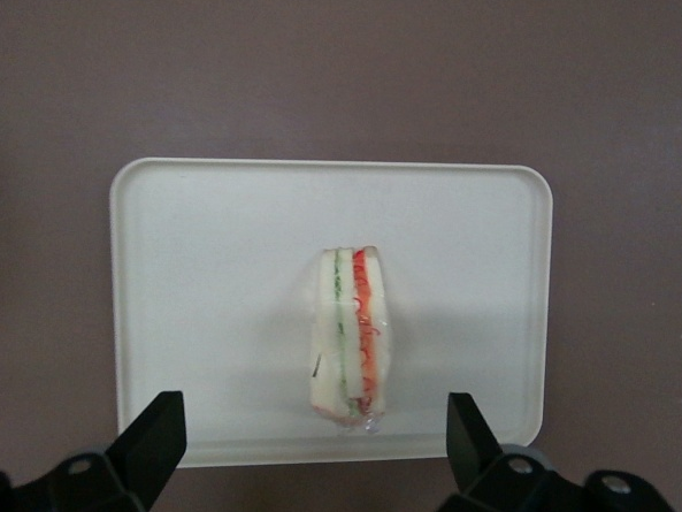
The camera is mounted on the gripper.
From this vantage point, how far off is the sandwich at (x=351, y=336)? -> 33.3 cm
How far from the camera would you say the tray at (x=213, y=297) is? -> 39.0 cm
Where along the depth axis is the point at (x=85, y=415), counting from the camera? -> 39.1 cm
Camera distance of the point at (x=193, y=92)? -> 37.7 cm
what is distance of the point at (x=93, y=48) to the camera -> 36.9 cm
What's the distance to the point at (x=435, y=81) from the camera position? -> 39.0 cm
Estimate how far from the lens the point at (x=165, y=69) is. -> 37.4 cm
